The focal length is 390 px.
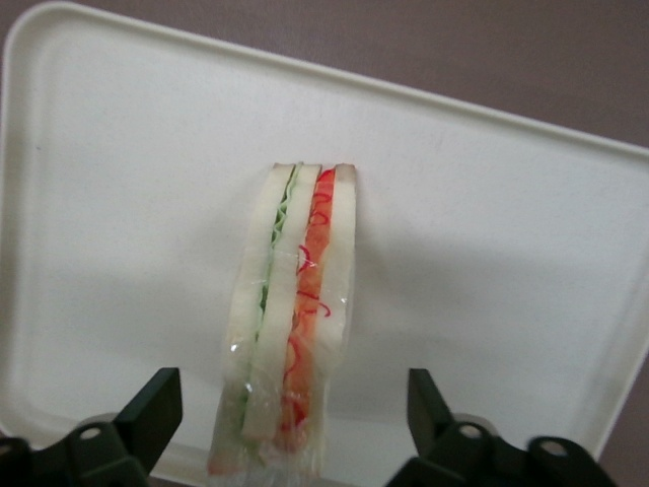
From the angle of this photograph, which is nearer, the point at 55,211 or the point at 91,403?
the point at 55,211

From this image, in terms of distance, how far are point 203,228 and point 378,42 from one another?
0.14 meters

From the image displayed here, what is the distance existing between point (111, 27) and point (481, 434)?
0.834 feet

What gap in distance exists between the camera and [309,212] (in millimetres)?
186

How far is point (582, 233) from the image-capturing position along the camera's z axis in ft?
0.74

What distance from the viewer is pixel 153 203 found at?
0.755 feet

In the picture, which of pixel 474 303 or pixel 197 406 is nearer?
pixel 474 303

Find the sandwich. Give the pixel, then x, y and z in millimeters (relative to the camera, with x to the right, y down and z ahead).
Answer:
[288,324], at (-15, 30, 156)

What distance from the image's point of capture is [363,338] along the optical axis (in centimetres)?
24.3

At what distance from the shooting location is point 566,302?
0.23 meters

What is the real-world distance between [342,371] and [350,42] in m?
0.19

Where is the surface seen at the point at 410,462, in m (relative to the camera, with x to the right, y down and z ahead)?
(0.018, 0.047, 0.087)

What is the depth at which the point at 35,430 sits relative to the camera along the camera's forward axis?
261 mm

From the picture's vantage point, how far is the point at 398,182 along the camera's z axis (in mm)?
223

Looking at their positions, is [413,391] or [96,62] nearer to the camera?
[413,391]

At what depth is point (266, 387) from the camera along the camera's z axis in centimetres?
15.0

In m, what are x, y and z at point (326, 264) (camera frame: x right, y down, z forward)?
(-0.001, 0.007, 0.169)

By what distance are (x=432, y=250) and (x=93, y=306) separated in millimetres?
211
